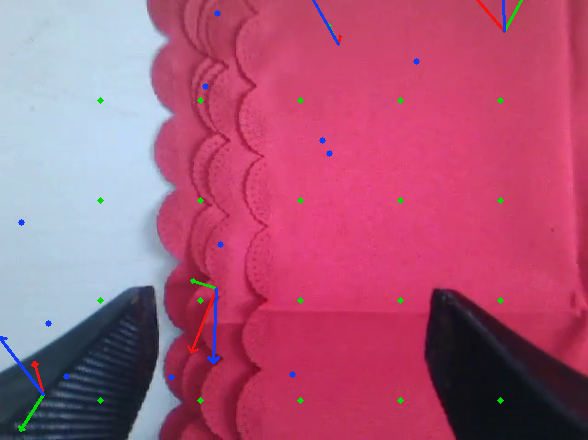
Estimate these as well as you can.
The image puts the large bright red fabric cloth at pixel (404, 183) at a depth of 231 millimeters.
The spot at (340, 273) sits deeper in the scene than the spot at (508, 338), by 137 millimeters.
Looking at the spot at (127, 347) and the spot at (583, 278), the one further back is the spot at (583, 278).
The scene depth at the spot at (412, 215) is 231 millimeters.
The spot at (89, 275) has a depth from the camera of 219 millimeters.
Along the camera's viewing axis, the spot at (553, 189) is 237 millimeters out.
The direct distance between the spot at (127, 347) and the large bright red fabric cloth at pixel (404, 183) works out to 167 millimeters.
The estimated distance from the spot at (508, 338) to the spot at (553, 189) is 177 millimeters.
